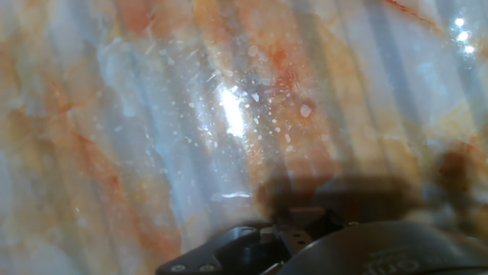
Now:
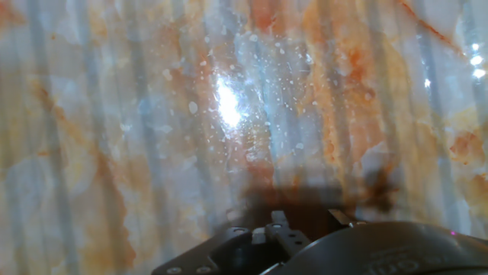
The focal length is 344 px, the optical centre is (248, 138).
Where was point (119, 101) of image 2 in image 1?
out of view
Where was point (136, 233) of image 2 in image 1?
out of view
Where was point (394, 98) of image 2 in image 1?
[345, 108]
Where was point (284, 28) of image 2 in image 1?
[170, 27]
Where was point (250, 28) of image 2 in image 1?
[119, 34]
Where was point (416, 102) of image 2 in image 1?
[379, 109]
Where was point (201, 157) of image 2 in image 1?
[70, 236]
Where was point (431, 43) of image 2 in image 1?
[389, 19]
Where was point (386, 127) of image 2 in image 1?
[339, 152]
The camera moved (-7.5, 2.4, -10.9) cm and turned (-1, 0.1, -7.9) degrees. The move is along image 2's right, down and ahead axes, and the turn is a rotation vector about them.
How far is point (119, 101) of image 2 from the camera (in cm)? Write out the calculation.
In image 1: out of view, so can't triangulate
Estimated depth ≈ 32.8 cm
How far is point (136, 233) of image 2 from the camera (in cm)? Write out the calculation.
In image 1: out of view, so can't triangulate
Estimated depth ≈ 32.7 cm
